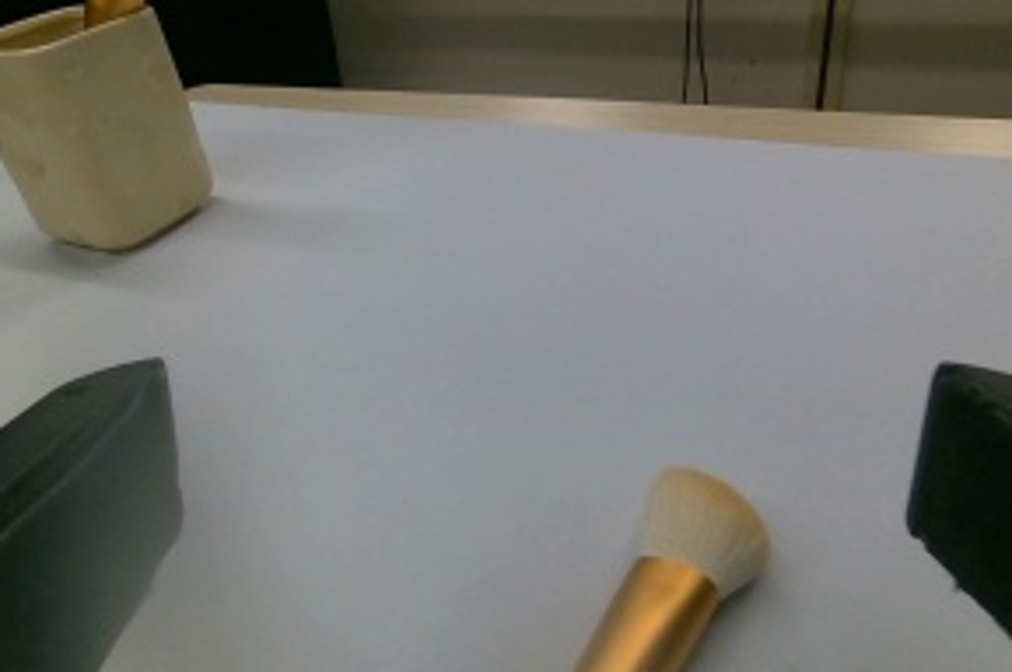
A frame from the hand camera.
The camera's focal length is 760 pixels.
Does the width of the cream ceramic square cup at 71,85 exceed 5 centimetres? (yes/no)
Yes.

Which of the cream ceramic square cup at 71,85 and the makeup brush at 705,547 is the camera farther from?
The more distant is the cream ceramic square cup.

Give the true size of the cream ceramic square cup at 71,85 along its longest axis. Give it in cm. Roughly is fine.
Probably 13 centimetres.

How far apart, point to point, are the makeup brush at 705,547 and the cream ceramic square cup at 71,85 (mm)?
About 342 millimetres apart.

